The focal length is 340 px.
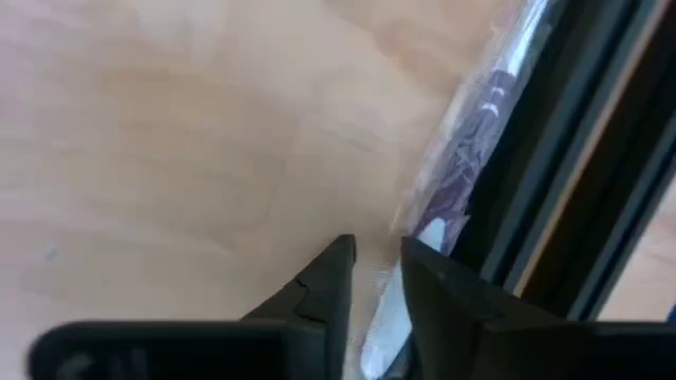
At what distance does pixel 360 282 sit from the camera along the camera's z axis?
111 mm

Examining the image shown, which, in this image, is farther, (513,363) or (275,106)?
(275,106)

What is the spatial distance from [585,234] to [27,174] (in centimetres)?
16.8

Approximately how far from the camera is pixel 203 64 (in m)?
0.077

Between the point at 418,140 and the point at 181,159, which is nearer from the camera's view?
the point at 181,159

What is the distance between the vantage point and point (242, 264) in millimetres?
96

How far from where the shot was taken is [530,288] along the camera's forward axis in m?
0.125

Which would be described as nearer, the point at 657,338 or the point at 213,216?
the point at 657,338

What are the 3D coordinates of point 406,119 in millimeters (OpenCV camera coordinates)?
(19, -21, 99)

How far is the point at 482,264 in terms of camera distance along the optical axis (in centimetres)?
11.2

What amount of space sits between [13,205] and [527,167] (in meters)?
0.136

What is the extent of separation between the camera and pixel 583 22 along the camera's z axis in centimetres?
10.3

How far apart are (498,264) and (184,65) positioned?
0.110 m

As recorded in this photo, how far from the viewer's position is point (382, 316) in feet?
0.387

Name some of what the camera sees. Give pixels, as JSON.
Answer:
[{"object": "clear plastic wrapper", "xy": [464, 168]}]

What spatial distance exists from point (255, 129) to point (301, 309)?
0.153 feet

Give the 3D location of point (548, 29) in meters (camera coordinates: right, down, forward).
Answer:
(0.065, -0.051, 0.105)

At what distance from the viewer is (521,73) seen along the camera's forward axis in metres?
0.107
